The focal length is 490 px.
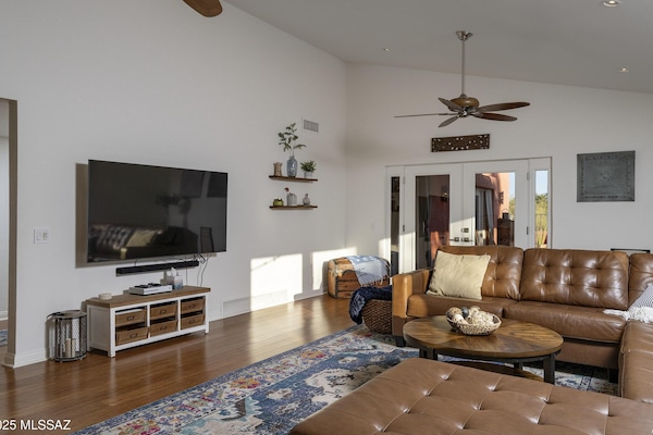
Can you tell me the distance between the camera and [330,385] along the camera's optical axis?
3527mm

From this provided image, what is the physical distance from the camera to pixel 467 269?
15.3 feet

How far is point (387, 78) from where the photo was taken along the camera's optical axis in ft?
26.0

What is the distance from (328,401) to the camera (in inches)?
127

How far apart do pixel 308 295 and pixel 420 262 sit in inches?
72.9

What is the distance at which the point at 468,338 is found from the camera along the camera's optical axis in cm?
332

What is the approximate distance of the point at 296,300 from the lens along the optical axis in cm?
712

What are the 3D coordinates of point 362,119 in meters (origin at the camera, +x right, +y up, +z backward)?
(0.61, 1.65, -8.22)

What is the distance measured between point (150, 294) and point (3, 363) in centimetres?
126

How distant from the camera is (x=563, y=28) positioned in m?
4.18

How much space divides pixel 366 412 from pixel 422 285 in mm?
3002

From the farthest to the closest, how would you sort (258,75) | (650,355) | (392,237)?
(392,237)
(258,75)
(650,355)

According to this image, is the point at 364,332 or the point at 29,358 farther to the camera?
the point at 364,332

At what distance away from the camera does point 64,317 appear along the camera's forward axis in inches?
161

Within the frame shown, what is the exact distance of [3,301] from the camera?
5859 millimetres

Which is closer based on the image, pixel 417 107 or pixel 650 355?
pixel 650 355

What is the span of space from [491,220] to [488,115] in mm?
2068

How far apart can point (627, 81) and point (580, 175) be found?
1.31 m

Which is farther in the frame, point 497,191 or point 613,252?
point 497,191

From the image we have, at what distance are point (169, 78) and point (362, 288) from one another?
10.0ft

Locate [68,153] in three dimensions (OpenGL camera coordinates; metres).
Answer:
(-2.29, 0.56, -4.34)

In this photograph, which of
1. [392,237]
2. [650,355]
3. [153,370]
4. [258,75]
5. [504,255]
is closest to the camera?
[650,355]

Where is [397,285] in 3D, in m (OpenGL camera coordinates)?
(0.67, -0.64, -4.61)
